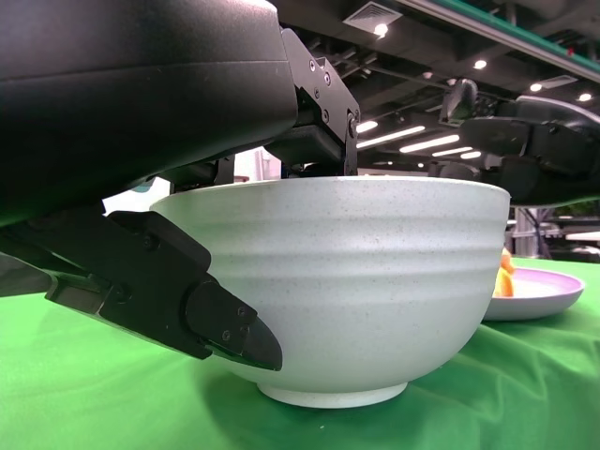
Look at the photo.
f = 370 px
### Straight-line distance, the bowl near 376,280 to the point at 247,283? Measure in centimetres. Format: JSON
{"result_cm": 5.1}

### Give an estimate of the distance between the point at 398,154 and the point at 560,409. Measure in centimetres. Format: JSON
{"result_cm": 680.4}

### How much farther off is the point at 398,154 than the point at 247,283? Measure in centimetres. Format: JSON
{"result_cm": 651.1}

